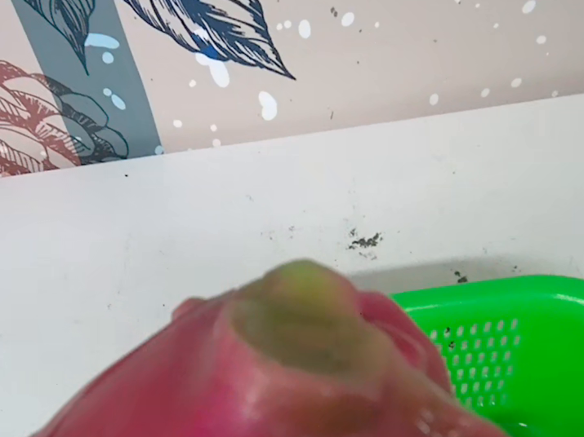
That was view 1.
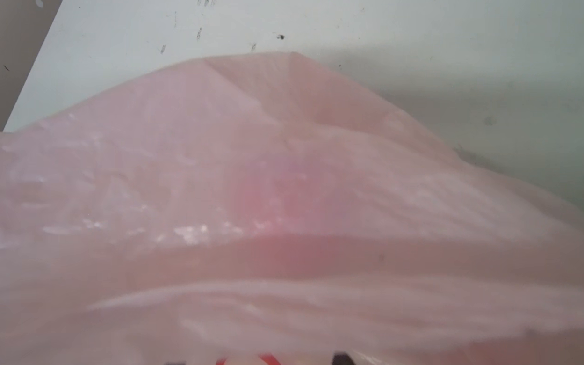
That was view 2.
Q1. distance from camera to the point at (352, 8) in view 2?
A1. 0.248 meters

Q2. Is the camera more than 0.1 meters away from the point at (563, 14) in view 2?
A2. Yep

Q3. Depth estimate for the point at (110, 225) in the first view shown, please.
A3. 0.494 meters

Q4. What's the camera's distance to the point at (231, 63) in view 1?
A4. 0.523 meters

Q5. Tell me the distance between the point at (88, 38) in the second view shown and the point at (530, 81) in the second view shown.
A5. 0.407 meters

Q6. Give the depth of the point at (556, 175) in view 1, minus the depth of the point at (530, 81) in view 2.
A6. 0.287 meters

